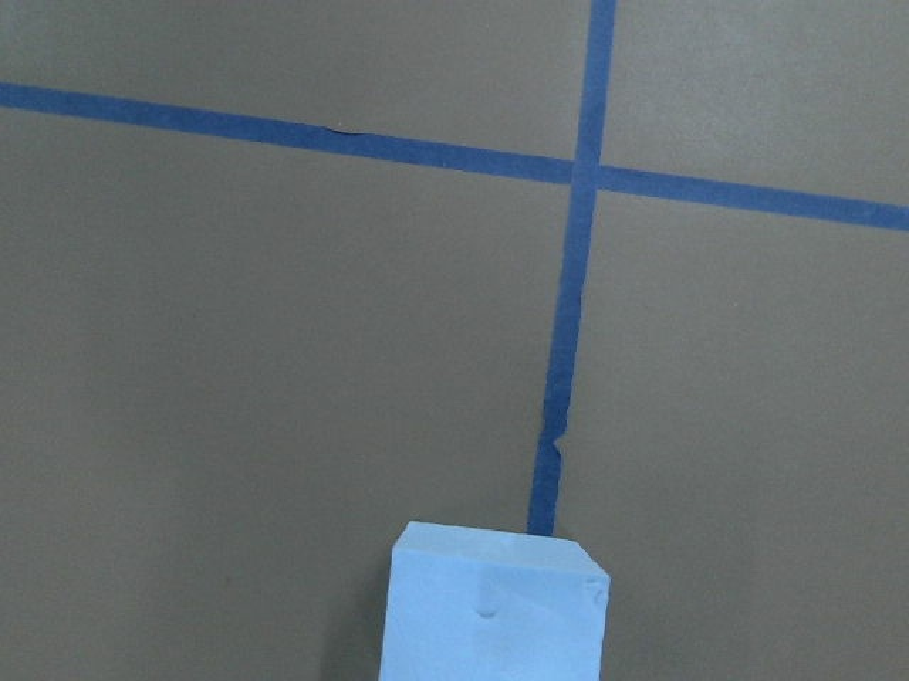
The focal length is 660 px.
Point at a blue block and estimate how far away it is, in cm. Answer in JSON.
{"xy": [487, 603], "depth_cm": 17.3}
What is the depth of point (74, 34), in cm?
26.3
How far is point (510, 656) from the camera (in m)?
0.17
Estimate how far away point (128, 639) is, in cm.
23.2
